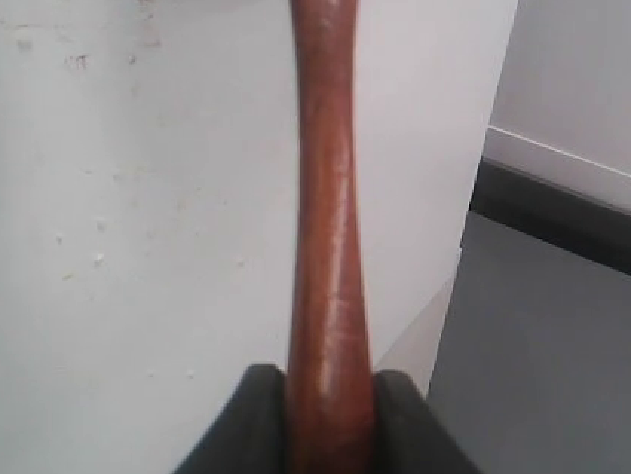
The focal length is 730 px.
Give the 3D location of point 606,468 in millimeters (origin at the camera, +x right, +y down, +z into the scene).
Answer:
(420, 334, 1047)

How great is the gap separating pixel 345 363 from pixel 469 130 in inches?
22.39

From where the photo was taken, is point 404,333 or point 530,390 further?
point 530,390

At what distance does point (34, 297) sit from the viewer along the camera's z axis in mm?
280

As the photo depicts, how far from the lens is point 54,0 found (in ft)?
0.81

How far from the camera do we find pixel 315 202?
109 millimetres

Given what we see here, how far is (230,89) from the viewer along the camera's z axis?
1.119ft

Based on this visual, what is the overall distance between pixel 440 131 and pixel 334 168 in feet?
1.62

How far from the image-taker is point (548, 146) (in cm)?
112.4

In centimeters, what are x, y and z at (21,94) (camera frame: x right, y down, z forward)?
(-9.7, -4.7, 24.7)

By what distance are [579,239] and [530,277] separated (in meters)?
0.10

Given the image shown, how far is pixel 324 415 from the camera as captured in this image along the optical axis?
10.1cm

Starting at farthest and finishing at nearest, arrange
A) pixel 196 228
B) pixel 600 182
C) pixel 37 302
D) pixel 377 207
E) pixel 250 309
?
pixel 600 182 > pixel 377 207 > pixel 250 309 > pixel 196 228 > pixel 37 302

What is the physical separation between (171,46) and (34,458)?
179 mm

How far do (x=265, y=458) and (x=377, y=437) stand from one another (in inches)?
0.70

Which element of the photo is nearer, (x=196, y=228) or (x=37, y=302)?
(x=37, y=302)

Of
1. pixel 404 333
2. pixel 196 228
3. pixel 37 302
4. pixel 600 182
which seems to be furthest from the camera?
pixel 600 182

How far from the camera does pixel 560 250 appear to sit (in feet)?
3.79

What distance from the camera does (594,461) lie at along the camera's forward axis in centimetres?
105.6

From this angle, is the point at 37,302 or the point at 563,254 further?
the point at 563,254

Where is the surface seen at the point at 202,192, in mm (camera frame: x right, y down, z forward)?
(-53, -21, 347)

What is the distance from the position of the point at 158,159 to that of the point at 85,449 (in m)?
0.14

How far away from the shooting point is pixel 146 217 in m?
0.32
